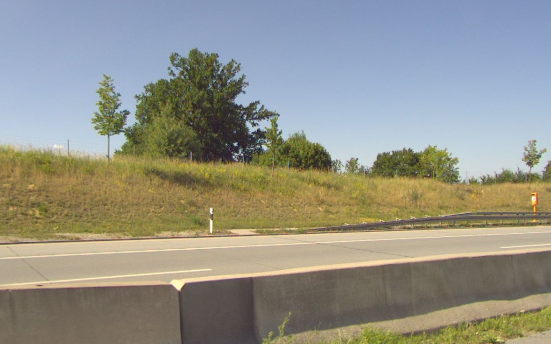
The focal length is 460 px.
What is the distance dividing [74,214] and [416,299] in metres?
16.6

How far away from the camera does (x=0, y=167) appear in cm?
2001

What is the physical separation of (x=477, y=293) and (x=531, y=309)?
75 cm

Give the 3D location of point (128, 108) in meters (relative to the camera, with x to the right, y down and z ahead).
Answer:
(-8.06, -3.36, 24.46)

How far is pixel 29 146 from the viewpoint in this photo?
936 inches

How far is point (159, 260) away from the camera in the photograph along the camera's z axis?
1059 centimetres

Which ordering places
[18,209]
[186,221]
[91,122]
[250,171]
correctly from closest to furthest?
[18,209] → [186,221] → [91,122] → [250,171]

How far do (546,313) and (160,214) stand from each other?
1716cm

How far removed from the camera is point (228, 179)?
89.2 ft

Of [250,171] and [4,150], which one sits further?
[250,171]

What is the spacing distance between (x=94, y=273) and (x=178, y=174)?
1745cm

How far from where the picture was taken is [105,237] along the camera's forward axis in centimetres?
1547

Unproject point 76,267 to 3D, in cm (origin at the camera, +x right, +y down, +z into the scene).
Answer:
(-422, 194, 923)

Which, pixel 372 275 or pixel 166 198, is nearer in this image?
pixel 372 275

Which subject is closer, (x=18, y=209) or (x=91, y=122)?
(x=18, y=209)

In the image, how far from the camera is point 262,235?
687 inches

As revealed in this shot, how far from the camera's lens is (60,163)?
74.3 feet

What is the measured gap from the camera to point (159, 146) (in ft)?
171

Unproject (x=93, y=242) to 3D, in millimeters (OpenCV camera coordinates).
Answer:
(-5541, 2063, 13318)

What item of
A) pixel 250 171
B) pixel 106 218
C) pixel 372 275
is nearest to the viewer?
pixel 372 275

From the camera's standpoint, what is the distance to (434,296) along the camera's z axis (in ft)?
19.1

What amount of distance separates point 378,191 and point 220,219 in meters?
15.3

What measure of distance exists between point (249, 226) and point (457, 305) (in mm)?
15956
